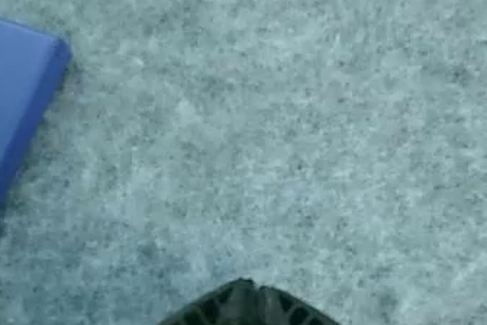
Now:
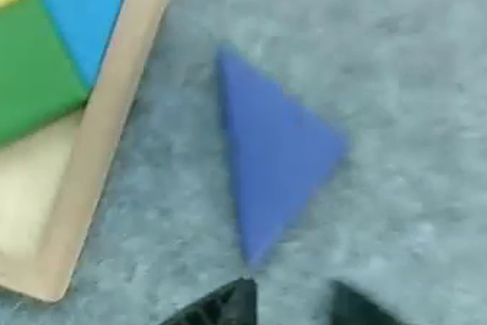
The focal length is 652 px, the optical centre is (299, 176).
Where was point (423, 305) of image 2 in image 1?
[214, 207]
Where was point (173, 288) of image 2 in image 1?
out of view
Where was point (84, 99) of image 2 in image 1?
out of view
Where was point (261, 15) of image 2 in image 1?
out of view
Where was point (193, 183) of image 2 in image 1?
out of view
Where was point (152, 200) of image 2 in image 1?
out of view
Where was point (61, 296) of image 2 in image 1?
out of view
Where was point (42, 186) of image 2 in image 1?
out of view
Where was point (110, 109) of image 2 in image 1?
out of view
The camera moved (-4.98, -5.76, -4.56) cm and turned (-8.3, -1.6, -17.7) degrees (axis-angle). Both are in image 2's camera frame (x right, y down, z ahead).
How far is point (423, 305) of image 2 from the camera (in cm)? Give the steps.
Same point in image 1: (214, 207)
Lens distortion: small
With the camera's turn undone = (214, 207) rotated by (8.3, 1.6, 17.7) degrees = (241, 89)
Parallax in y = 89 − 305 = -216 px
Pixels from centre = 89 − 176 = -87 px
Depth = (focal length × move down − pixels from centre × move ahead) ÷ parallax = (652 × (-5.76) − (-87) × (-4.56)) ÷ (-216) = (-3755.52 − 396.72) ÷ (-216) = -4152.24 ÷ (-216) = 19.2 cm
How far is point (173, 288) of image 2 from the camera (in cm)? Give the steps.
Same point in image 1: out of view, so can't triangulate
Depth by eye ≈ 19.6 cm
